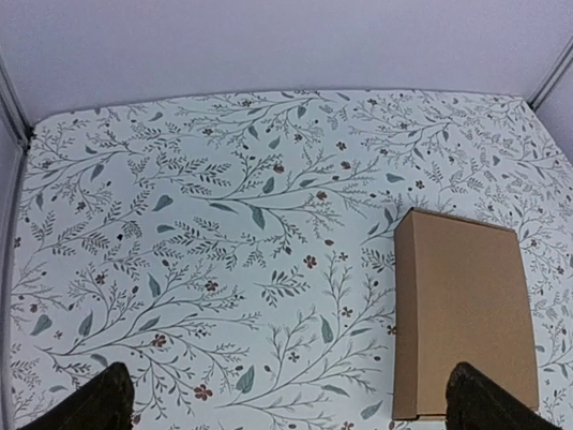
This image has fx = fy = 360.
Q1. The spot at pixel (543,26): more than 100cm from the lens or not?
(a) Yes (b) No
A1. (b) No

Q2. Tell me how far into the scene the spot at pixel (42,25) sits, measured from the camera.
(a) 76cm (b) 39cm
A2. (b) 39cm

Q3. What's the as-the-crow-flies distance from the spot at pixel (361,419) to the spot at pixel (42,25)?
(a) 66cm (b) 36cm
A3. (a) 66cm

